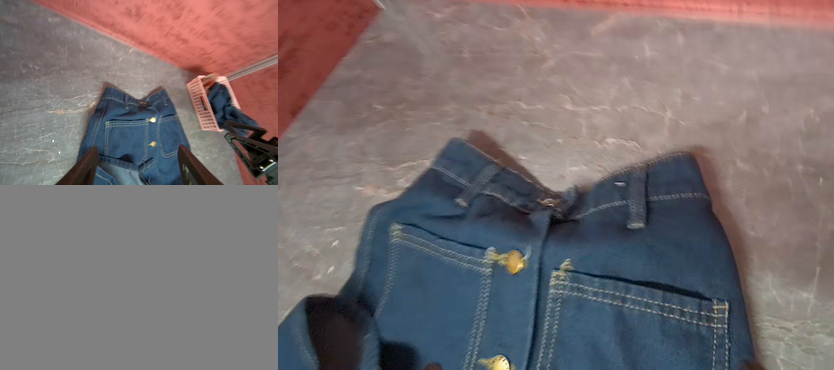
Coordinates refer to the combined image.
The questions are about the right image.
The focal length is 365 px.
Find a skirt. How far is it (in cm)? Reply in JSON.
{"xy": [623, 339], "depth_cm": 25.9}
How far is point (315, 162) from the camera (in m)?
0.493
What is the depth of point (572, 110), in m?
0.400
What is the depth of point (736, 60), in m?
0.365
